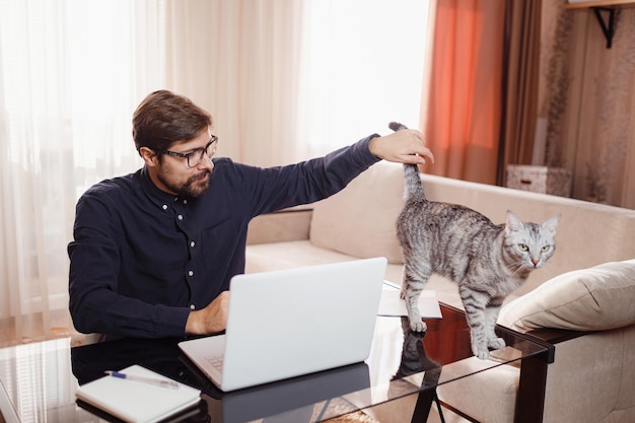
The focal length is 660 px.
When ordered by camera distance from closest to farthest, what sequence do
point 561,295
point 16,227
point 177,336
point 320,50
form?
point 177,336
point 561,295
point 16,227
point 320,50

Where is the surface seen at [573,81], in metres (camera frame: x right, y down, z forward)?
(1.87, -0.95, 4.78)

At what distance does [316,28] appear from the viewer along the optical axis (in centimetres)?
379

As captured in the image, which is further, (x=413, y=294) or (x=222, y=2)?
(x=222, y=2)

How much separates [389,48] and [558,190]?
1.45 m

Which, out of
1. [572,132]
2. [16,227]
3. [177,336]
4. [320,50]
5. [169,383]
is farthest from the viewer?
[572,132]

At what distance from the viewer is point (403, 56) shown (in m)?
4.10

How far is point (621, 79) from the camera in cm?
445

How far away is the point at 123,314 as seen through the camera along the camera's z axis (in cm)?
133

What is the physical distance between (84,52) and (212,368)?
7.56ft

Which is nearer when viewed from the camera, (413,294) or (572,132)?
(413,294)

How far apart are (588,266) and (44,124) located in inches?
94.5

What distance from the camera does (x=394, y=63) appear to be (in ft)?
13.4

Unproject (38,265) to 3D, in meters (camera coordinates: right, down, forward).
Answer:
(-1.30, 0.25, 3.04)

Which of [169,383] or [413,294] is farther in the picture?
[413,294]

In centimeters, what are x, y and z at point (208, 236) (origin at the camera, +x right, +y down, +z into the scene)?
(-29, 7, 173)

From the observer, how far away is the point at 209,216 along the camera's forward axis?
1728 mm

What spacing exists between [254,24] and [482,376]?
2448 millimetres

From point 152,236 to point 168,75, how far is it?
186cm

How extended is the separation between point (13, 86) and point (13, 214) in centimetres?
57

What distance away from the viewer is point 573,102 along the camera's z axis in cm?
479

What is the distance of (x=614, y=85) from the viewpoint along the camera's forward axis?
177 inches

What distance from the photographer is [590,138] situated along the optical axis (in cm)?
470
